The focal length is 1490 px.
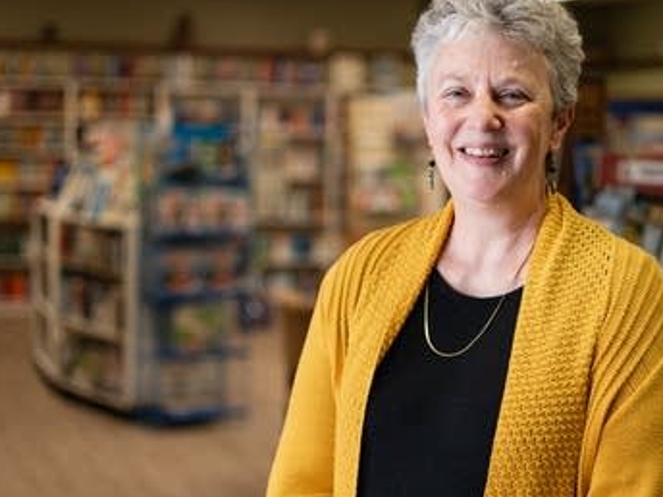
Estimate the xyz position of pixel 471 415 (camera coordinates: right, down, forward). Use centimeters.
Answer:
(19, 23, 206)

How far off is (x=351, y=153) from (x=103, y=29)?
3989 millimetres

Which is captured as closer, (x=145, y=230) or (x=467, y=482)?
(x=467, y=482)

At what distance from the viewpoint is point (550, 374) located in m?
2.02

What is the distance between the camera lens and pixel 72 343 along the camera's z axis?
33.9 ft

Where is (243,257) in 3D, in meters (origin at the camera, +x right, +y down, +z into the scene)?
(-0.56, 0.06, 9.64)

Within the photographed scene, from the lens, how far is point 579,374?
79.3 inches

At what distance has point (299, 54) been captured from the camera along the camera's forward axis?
53.6 feet

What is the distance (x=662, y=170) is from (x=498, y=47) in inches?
102

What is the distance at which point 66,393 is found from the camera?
10415 mm

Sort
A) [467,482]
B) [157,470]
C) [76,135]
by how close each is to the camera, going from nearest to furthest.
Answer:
[467,482] < [157,470] < [76,135]

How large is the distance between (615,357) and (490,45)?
1.52 ft

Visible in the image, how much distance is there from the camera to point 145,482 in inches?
312

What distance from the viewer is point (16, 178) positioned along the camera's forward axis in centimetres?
1524

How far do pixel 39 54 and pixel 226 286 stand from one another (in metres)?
6.89

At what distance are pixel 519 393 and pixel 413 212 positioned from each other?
33.3ft

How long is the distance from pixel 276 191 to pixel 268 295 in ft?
3.55

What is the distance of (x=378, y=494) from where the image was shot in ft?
7.01

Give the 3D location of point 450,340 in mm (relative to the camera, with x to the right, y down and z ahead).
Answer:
(170, 131, 2128)

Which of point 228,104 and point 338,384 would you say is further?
point 228,104

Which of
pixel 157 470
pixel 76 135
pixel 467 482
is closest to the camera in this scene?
pixel 467 482

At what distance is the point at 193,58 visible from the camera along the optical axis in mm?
15944
